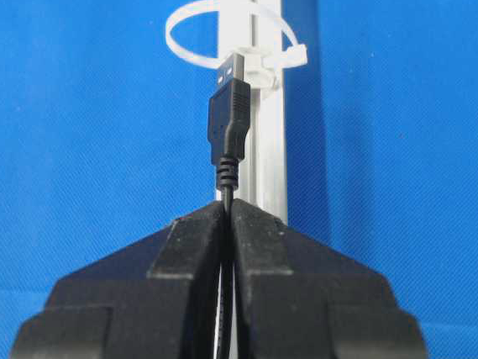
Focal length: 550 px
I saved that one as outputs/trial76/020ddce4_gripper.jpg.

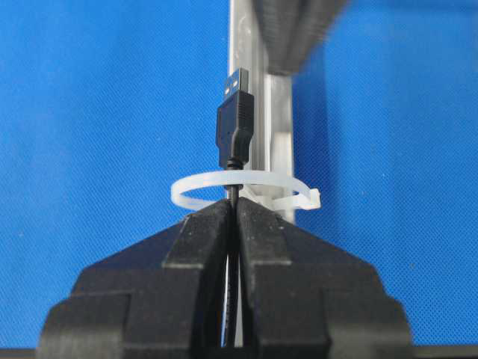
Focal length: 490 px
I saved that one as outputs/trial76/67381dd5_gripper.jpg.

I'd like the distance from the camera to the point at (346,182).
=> ~0.239 metres.
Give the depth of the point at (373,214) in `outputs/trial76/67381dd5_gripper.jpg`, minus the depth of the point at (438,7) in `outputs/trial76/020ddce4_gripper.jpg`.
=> -0.057 metres.
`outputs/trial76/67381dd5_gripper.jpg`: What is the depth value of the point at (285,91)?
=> ~0.231 metres.
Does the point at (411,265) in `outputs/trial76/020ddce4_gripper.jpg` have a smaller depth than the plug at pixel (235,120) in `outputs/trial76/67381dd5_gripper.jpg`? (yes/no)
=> No.
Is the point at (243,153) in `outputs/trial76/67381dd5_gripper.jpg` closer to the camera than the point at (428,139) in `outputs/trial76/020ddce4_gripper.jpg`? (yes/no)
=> Yes.
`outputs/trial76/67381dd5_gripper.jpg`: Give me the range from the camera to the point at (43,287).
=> ~0.221 metres.
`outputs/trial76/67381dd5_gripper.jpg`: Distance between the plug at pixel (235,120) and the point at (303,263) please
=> ~0.065 metres.
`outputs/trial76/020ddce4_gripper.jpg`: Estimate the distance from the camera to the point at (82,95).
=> ~0.269 metres.
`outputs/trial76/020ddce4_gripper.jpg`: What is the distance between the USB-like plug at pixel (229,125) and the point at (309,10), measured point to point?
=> ~0.164 metres.
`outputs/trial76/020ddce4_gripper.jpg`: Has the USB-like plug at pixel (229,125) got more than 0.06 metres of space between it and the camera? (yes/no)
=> Yes.
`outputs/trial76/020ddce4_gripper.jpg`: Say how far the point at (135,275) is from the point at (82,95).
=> ~0.190 metres.
